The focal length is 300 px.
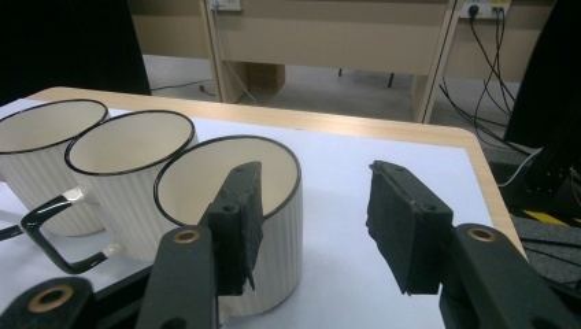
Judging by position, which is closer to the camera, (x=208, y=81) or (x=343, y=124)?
(x=343, y=124)

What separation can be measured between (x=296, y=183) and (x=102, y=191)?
124mm

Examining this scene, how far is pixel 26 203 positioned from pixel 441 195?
0.367 meters

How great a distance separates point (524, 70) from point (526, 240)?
30.65 inches

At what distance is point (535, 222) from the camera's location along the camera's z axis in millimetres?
1151

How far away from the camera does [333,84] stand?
2.271 metres

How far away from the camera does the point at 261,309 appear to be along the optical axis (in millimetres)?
196

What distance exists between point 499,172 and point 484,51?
1.826 feet

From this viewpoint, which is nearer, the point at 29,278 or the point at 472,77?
the point at 29,278

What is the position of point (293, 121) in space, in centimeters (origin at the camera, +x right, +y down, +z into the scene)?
(0.5, -6.8, 46.8)

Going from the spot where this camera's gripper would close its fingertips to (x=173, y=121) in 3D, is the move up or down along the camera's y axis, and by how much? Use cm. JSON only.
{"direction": "up", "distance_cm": 4.2}

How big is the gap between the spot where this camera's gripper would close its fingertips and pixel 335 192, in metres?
0.197

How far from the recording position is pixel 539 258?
1017mm

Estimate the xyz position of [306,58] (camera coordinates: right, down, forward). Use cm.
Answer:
(8.5, -57.5, 160.4)

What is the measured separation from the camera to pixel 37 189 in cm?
22.4

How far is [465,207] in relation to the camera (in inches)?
11.07

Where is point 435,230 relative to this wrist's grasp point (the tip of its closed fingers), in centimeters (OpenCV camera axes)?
(2.6, 0.9, -4.1)

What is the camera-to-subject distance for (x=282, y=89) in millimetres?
2198

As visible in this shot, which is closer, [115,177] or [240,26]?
[115,177]

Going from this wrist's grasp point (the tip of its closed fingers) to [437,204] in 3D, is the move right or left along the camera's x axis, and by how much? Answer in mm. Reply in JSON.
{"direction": "right", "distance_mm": 27}

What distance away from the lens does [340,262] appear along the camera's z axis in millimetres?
238

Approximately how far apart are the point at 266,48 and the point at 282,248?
1.613m

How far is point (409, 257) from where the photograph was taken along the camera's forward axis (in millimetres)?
75

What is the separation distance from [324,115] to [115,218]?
1.138 ft

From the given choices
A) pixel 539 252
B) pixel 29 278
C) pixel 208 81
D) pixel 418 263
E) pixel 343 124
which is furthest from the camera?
pixel 208 81

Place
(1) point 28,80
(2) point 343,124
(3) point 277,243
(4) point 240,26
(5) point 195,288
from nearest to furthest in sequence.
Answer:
(5) point 195,288
(3) point 277,243
(2) point 343,124
(1) point 28,80
(4) point 240,26

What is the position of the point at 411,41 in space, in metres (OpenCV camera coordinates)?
(0.581, -0.590, 1.421)
